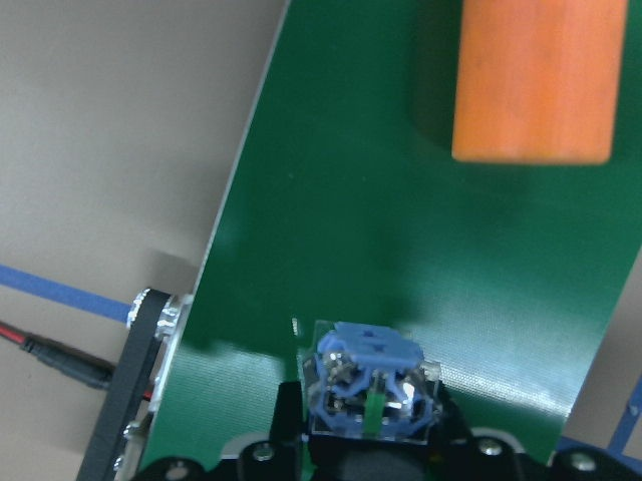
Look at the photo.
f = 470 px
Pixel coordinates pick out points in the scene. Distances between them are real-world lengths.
Compute the norm of the vector from the spot at (x=199, y=135) to the spot at (x=368, y=229). Answer in a sentence.
=> It comes to 4.3 in.
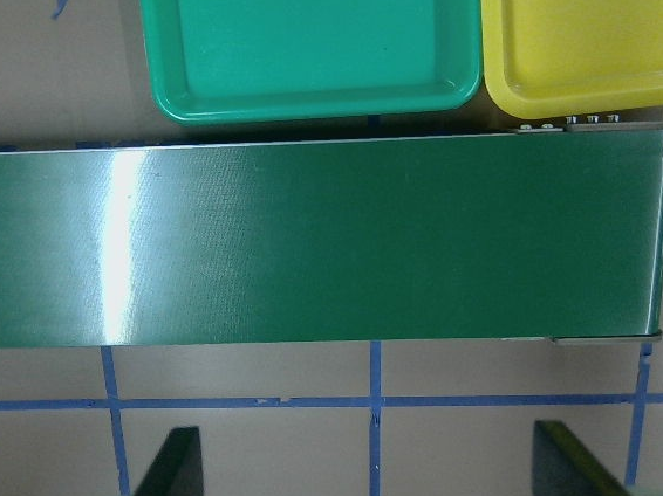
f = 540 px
Compute the norm of the vector from the spot at (x=567, y=147) to the spot at (x=515, y=21). Answer in a sentence.
=> It comes to 4.5 in.
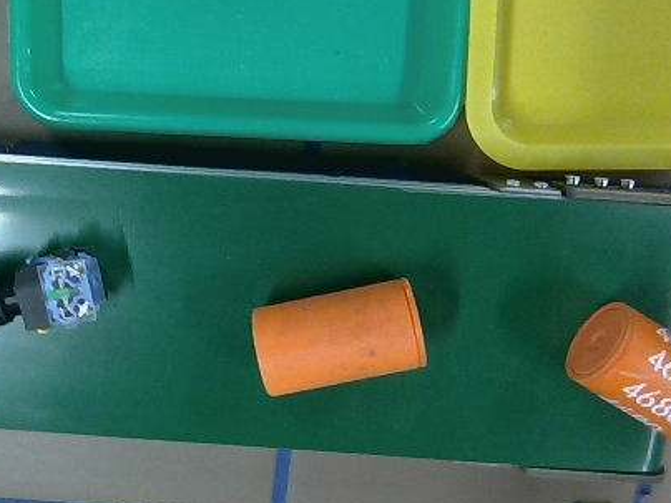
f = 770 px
Compute the norm of the vector from the spot at (x=233, y=118) to the spot at (x=143, y=293). Answer in a sentence.
=> It comes to 4.3 in.
